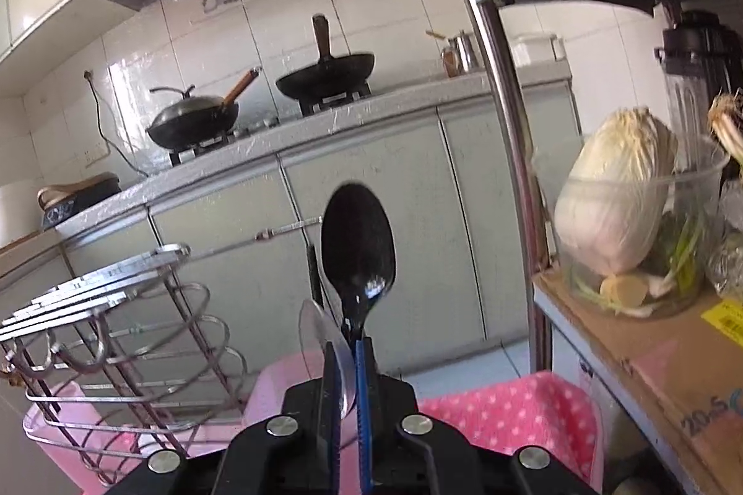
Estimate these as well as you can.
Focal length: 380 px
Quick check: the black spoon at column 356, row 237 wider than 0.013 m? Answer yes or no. yes
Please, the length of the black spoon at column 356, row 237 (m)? 0.056 m
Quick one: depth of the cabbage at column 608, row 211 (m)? 0.284 m
